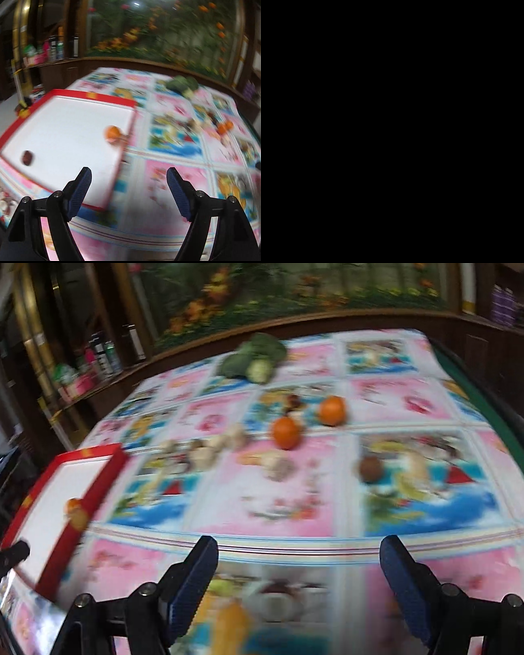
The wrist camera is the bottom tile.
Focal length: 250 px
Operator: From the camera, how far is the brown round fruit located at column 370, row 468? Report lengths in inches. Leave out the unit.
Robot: 7.8
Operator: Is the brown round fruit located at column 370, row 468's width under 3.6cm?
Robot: Yes
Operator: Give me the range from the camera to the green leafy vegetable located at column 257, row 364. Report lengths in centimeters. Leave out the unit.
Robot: 39.1
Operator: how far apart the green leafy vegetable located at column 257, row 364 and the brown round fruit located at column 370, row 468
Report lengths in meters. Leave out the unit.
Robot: 0.294
